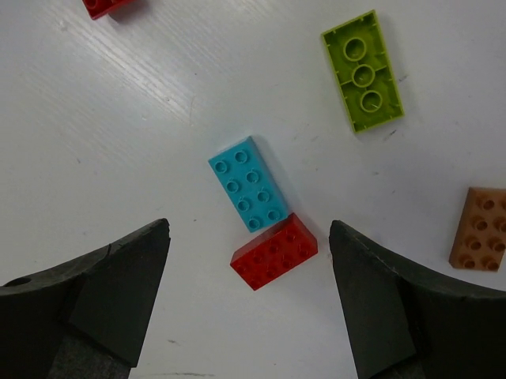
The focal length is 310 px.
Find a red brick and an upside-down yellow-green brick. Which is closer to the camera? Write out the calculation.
Red brick: at (273, 252), depth ≈ 23.7 cm
Upside-down yellow-green brick: at (363, 70), depth ≈ 18.7 cm
Depths: 18.7 < 23.7
Closer to the camera: upside-down yellow-green brick
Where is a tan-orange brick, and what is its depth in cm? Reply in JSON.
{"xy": [481, 229], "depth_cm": 21.7}
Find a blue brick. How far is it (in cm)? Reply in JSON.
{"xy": [249, 183], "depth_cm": 21.8}
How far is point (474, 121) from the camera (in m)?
0.204
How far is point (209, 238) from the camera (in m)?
0.261
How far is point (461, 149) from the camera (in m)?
0.211
